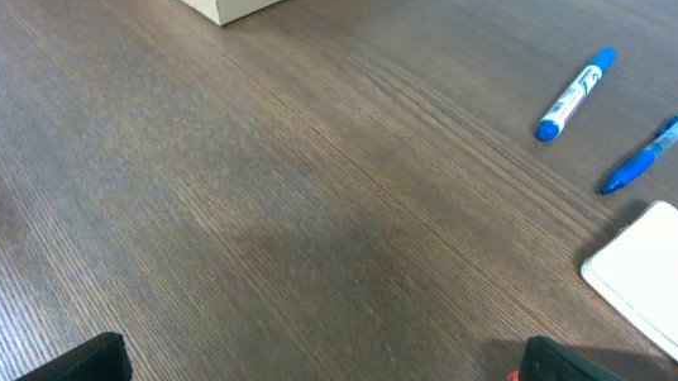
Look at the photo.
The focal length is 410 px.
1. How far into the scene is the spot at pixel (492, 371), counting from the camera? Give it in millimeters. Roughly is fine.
200 millimeters.
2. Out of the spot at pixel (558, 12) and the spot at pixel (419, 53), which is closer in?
The spot at pixel (419, 53) is nearer the lens.
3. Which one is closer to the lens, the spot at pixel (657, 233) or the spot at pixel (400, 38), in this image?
The spot at pixel (657, 233), it seems.
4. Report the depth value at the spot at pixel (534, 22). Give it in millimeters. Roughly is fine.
413 millimeters, roughly.
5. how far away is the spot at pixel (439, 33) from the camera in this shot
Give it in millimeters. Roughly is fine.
Its depth is about 388 millimeters.
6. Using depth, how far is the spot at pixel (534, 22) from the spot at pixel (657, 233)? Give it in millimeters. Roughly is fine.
The distance is about 256 millimeters.
